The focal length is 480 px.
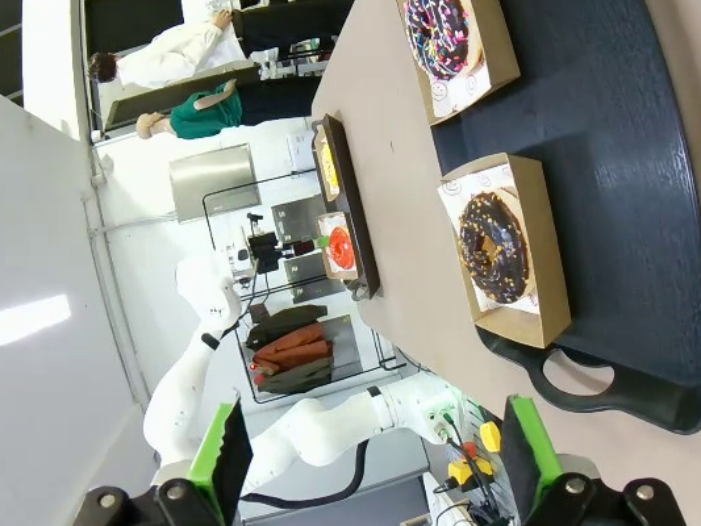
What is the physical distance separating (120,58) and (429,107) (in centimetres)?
260.2

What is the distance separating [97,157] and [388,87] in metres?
4.24

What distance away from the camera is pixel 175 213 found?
412.2cm

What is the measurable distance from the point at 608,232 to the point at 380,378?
171.27 inches

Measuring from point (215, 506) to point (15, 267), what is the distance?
3115 millimetres

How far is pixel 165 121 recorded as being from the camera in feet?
9.44

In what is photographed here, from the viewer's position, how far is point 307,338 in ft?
13.78

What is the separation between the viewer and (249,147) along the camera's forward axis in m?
4.23

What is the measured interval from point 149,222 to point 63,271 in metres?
1.11

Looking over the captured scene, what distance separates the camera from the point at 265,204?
424.4 cm

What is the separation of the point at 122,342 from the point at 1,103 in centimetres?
224.2

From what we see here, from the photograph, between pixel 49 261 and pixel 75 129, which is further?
pixel 75 129

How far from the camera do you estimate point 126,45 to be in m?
3.85

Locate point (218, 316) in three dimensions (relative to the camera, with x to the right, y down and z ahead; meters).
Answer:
(-0.292, 0.117, 1.028)

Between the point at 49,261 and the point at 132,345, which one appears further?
the point at 132,345

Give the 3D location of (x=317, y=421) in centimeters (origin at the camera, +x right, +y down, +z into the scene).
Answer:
(-7.4, 35.1, 102.1)

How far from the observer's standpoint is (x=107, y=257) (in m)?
3.90

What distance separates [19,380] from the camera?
2173 millimetres

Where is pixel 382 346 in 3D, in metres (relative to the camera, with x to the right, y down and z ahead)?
(0.298, 0.792, 4.485)

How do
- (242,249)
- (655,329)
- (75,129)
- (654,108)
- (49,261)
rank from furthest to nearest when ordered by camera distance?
(75,129)
(49,261)
(242,249)
(655,329)
(654,108)

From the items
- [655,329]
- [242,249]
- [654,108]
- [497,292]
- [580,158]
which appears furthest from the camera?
[242,249]

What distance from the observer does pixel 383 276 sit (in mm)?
911

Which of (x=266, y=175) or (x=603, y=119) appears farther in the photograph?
(x=266, y=175)
